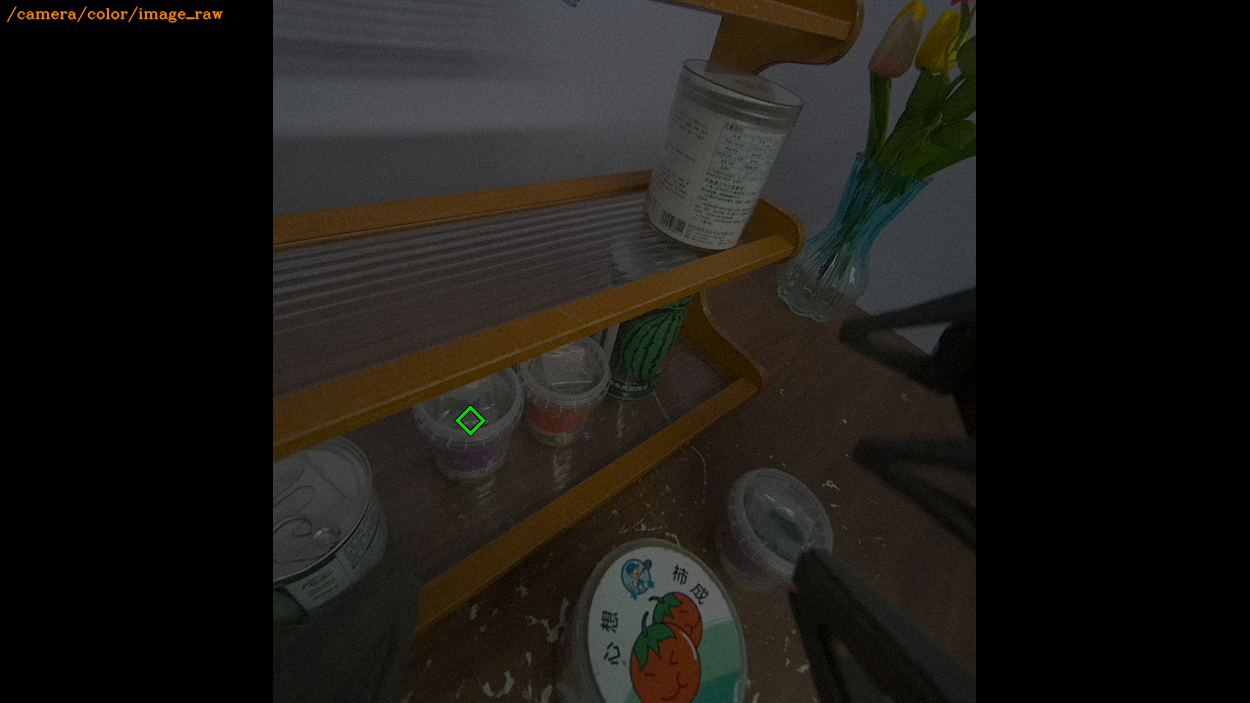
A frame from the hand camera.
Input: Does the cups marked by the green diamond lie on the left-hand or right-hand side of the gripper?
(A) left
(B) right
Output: A
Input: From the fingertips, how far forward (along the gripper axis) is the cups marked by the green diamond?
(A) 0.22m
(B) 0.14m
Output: B
